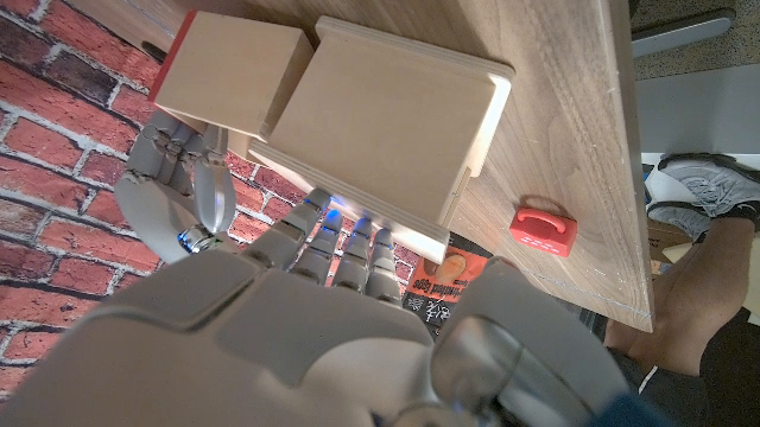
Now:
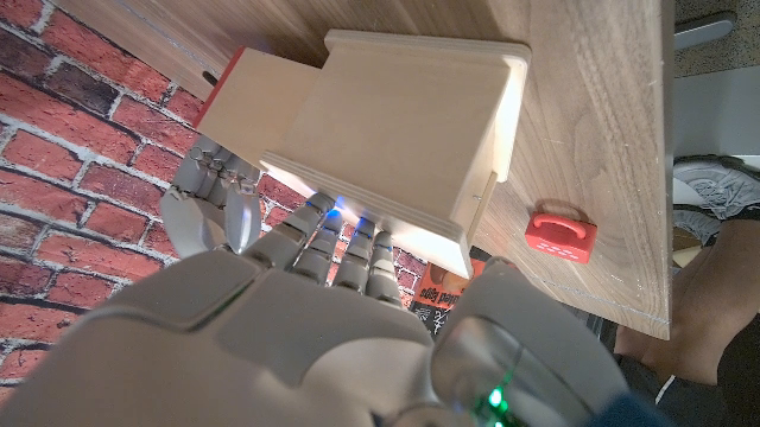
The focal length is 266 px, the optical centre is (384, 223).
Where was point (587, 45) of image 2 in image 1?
[551, 54]
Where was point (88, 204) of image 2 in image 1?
[89, 192]
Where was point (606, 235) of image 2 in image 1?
[585, 230]
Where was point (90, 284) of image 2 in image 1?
[92, 269]
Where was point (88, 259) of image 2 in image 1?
[89, 245]
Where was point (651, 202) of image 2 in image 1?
[622, 199]
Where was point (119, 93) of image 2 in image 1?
[118, 82]
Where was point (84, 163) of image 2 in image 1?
[85, 151]
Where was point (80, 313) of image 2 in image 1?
[82, 298]
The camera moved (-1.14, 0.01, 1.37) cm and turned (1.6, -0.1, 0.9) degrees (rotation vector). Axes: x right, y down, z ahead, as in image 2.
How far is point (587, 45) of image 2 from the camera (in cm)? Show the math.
In image 1: (551, 54)
Lens distortion: small, but non-square pixels can throw off triangulation
Depth by eye ≈ 13.2 cm
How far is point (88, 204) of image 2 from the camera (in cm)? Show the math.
In image 1: (89, 192)
Lens distortion: small
With the camera's turn undone = (89, 192) rotated by (-1.6, 0.1, -0.9) degrees = (90, 204)
Disparity in x = 90 - 88 = 2 px, too small to triangulate
Depth by eye ≈ 54.4 cm
